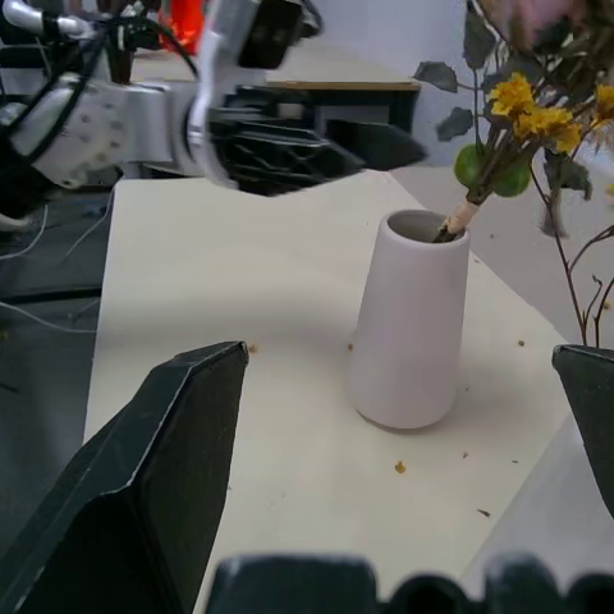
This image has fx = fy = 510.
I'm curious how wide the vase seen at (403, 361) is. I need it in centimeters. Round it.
That'd be about 7 centimeters.
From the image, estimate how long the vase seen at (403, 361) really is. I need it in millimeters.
I make the vase seen at (403, 361) about 145 millimeters.
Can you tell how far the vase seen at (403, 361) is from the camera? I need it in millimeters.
It's roughly 322 millimeters from the lens.
